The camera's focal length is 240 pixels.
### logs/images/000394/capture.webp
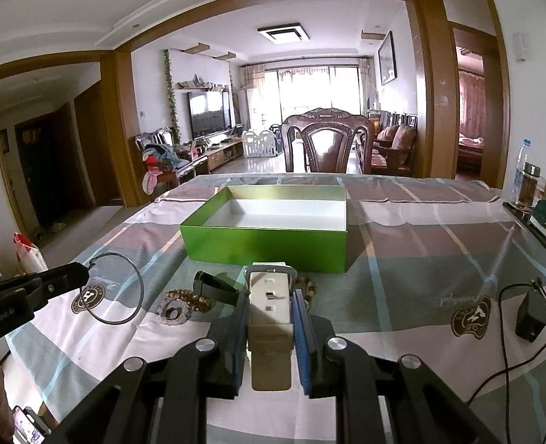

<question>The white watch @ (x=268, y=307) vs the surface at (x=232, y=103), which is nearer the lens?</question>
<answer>The white watch @ (x=268, y=307).</answer>
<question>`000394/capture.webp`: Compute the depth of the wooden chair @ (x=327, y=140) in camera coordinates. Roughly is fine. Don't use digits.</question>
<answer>One hundred nine centimetres.</answer>
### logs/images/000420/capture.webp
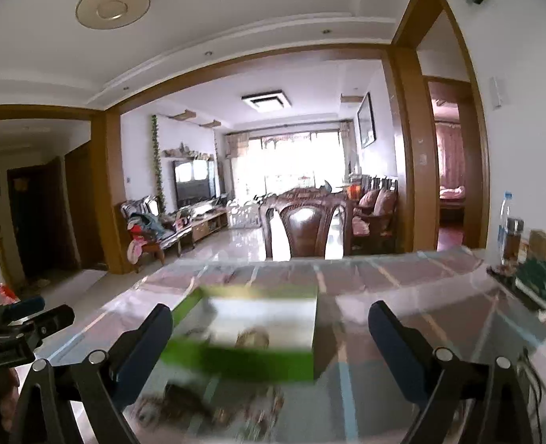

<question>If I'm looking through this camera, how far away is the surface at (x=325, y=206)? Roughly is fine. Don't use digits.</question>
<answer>One hundred eleven centimetres.</answer>
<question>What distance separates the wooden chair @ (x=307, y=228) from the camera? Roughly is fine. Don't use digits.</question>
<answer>One hundred fourteen centimetres.</answer>
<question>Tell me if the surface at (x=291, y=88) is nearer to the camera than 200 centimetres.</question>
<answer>Nope.</answer>
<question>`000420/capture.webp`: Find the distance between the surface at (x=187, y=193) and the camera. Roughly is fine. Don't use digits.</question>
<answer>Four hundred sixty-four centimetres.</answer>
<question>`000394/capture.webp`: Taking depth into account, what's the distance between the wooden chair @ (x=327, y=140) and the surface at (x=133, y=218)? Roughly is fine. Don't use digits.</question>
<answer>Eighty-eight centimetres.</answer>
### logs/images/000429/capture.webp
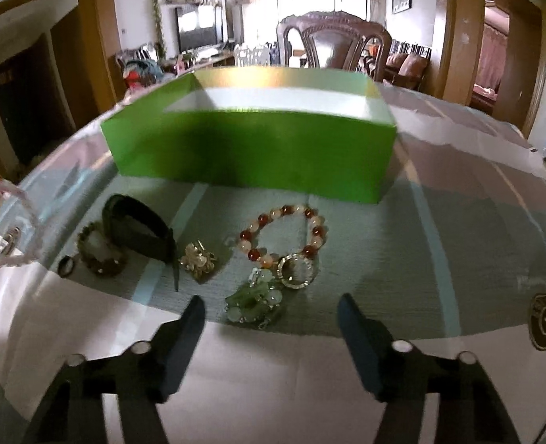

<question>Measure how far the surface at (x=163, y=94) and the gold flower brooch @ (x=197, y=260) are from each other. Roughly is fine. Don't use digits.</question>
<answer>Twenty-six centimetres.</answer>
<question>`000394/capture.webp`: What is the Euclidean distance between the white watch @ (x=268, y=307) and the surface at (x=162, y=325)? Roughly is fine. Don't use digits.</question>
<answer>Twenty-six centimetres.</answer>
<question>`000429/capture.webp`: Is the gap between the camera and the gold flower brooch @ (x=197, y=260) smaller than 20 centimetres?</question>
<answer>Yep.</answer>
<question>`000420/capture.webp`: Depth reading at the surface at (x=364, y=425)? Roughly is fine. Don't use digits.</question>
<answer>Twenty-one centimetres.</answer>
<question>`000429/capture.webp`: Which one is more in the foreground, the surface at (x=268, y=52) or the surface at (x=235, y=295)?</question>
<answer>The surface at (x=235, y=295).</answer>
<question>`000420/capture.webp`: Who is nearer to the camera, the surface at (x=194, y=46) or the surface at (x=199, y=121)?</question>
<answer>The surface at (x=194, y=46).</answer>
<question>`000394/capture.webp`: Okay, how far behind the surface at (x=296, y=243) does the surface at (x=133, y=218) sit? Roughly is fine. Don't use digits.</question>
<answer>Thirty centimetres.</answer>
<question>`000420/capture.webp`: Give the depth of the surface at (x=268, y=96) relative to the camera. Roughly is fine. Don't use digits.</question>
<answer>Three hundred ninety-one centimetres.</answer>
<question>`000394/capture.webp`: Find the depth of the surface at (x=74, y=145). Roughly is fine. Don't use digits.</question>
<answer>Two hundred ninety-six centimetres.</answer>
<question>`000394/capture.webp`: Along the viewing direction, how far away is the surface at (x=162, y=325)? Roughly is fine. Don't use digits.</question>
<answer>Twenty-nine centimetres.</answer>
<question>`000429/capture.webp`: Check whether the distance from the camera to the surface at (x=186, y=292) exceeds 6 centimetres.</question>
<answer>Yep.</answer>
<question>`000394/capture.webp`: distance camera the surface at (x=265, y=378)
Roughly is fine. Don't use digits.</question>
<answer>Nine centimetres.</answer>
